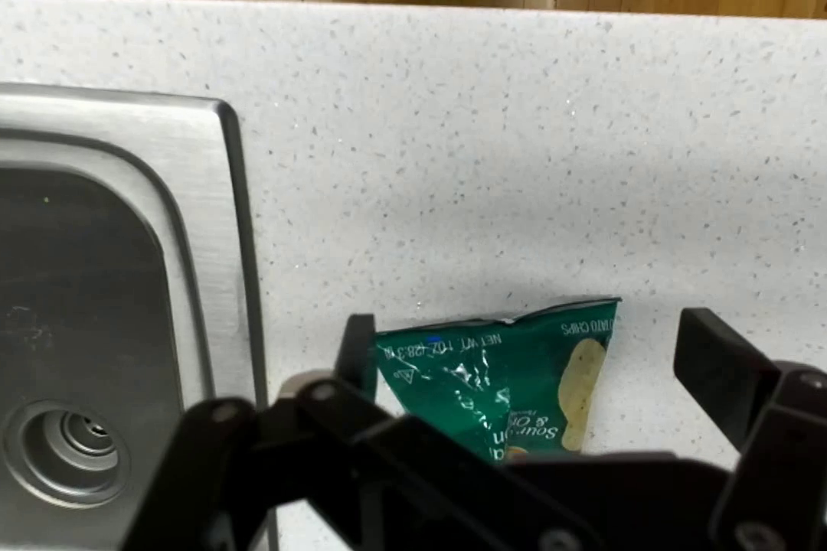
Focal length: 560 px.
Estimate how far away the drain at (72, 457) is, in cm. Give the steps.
True size ≈ 11.4 cm
Edges: (5, 429), (126, 481)
Size in pixels = √((126 - 5)² + (481 - 429)²) = 132 px
Depth = focal length × true size / size in pixels = 560 × 11.4 / 132 = 48.4 cm
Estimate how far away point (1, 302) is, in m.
0.44
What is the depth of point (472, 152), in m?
0.27
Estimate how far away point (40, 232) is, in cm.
30.4
